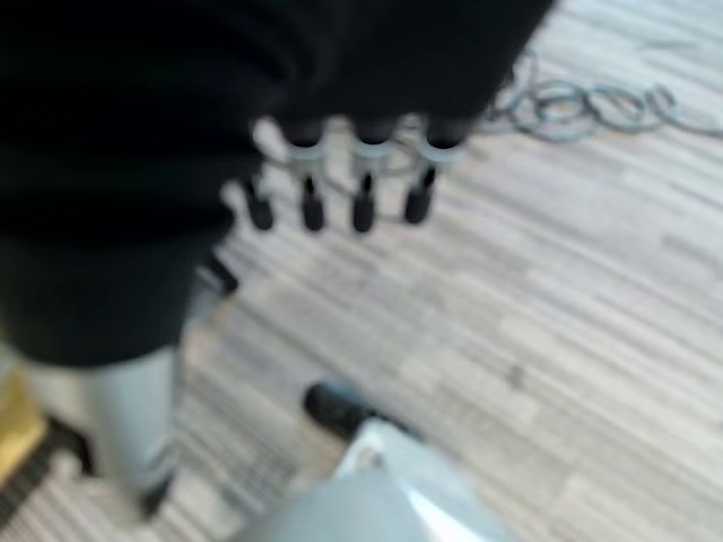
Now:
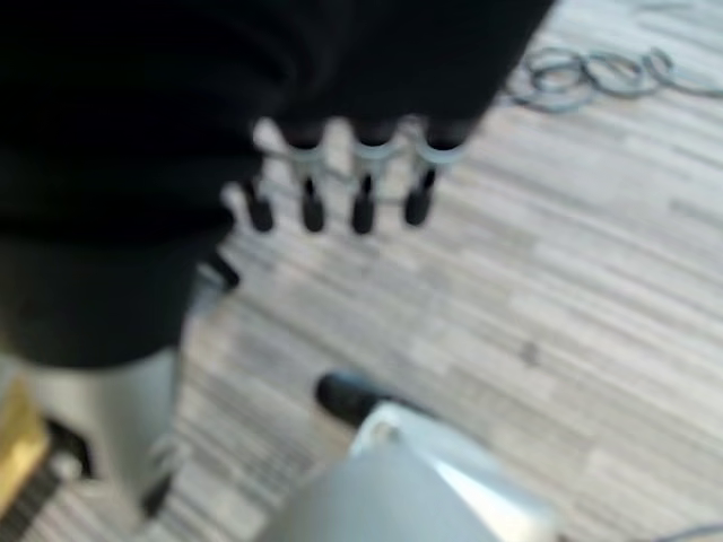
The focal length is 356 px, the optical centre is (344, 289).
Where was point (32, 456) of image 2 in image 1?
[22, 447]
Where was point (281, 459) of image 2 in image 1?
[266, 464]
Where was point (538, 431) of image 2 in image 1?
[518, 454]
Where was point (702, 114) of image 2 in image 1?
[700, 152]
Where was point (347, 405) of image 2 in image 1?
[333, 416]
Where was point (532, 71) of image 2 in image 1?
[536, 100]
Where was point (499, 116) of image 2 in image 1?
[501, 142]
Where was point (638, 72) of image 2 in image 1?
[641, 108]
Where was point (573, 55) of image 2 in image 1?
[577, 88]
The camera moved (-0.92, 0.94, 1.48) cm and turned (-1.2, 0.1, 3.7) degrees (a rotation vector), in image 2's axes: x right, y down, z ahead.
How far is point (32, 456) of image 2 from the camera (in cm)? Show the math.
Same point in image 1: (22, 447)
Lens distortion: small
Without the rotation = (22, 447) rotated by (1.2, -0.1, -3.7) degrees = (35, 459)
Shift in x = 35 - 32 = 3 px, too small to triangulate
Depth ≈ 42.3 cm
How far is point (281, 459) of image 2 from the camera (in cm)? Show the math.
Same point in image 1: (266, 464)
Lens distortion: small
Without the rotation = (266, 464) rotated by (1.2, -0.1, -3.7) degrees = (277, 460)
Shift in x = 277 - 281 = -4 px, too small to triangulate
Depth ≈ 51.6 cm
